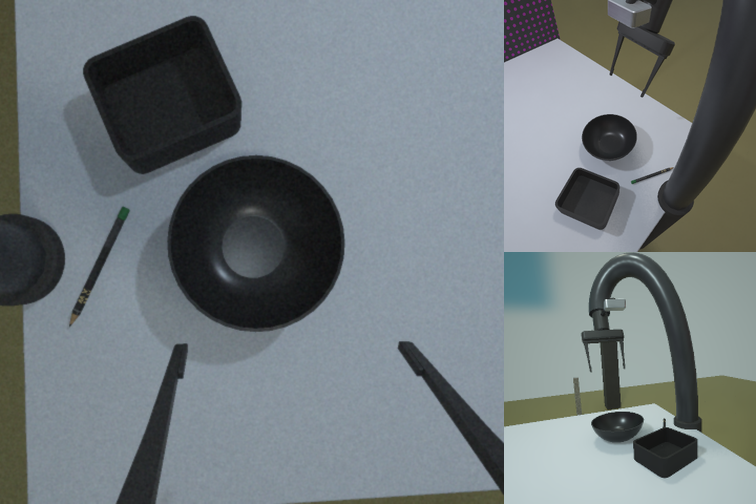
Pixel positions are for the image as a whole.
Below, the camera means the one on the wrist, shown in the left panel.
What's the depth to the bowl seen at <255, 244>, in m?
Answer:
The bowl seen at <255, 244> sits about 0.364 m away.
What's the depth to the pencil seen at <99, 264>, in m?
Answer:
The pencil seen at <99, 264> sits about 0.351 m away.
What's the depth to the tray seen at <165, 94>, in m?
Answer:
The tray seen at <165, 94> sits about 0.372 m away.
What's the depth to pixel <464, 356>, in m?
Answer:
Pixel <464, 356> sits about 0.371 m away.
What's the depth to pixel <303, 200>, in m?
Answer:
Pixel <303, 200> sits about 0.347 m away.
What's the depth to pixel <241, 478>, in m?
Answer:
Pixel <241, 478> sits about 0.352 m away.
